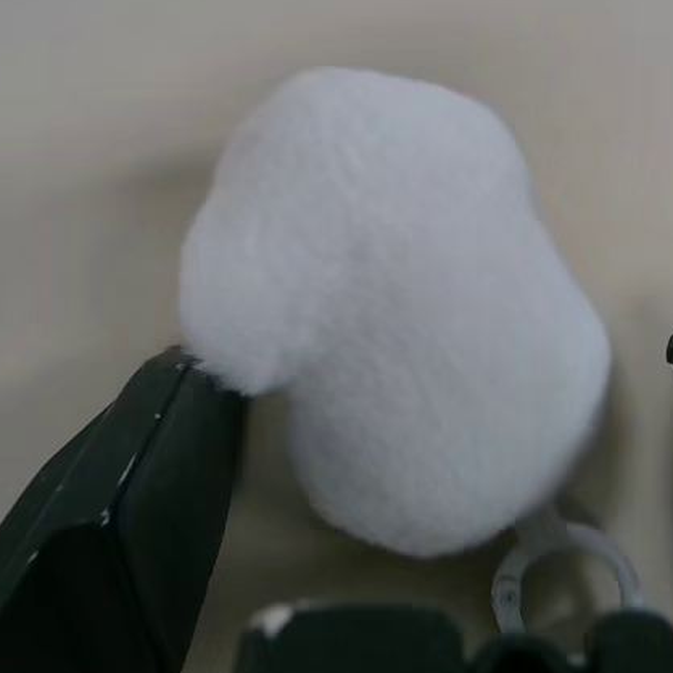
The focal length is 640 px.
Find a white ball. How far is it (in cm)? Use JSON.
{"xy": [398, 306], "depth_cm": 7.9}
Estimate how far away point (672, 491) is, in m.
0.105
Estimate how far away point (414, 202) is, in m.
0.080
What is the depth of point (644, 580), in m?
0.099
